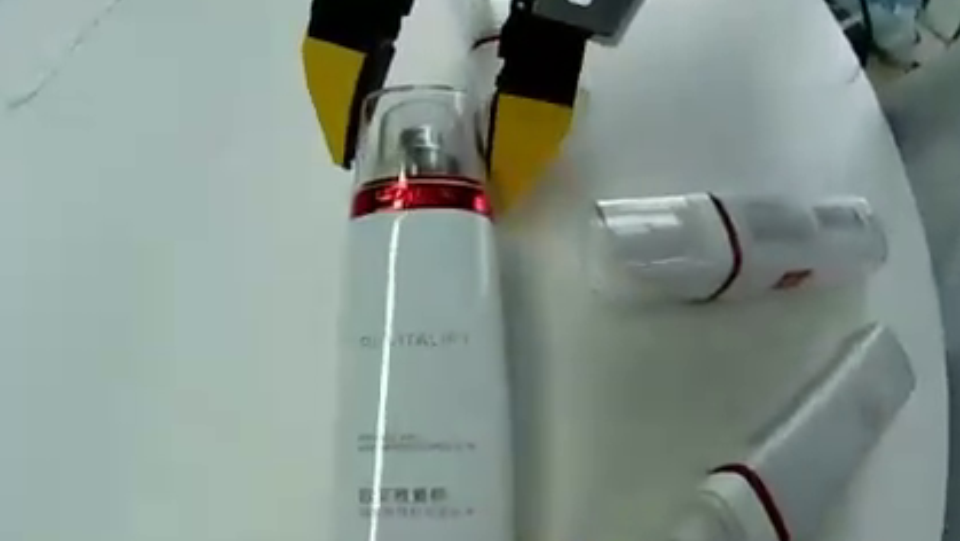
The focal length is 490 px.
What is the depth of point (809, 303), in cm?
13.4
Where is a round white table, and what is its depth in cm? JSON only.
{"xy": [74, 324], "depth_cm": 15.9}
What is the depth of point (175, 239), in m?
0.17
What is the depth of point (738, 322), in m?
0.14
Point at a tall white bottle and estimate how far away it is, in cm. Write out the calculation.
Position in the image: (418, 416)
Endpoints: (337, 401), (508, 407)
Size in pixels = √((508 − 337)² + (407 − 401)²) = 171 px
Real size ≈ 3.8 cm
Depth = focal length × real size / size in pixels = 490 × 3.8 / 171 = 10.9 cm
